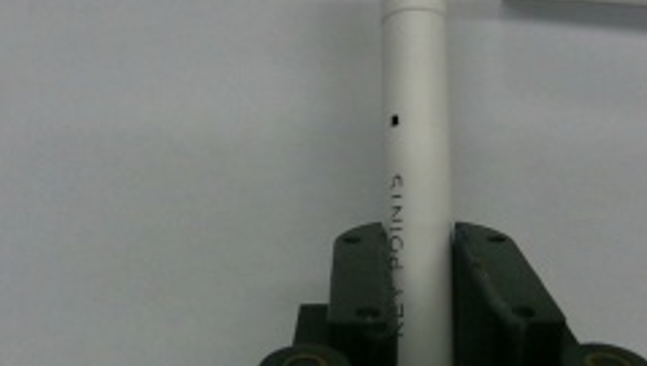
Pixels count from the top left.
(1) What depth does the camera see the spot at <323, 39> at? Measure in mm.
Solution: 142 millimeters
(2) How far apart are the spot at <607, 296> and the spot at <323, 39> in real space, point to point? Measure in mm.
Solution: 87 millimeters
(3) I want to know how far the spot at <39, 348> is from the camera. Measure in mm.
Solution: 124 millimeters
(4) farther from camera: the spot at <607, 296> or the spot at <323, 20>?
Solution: the spot at <323, 20>
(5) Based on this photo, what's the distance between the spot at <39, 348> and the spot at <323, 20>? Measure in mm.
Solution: 96 millimeters
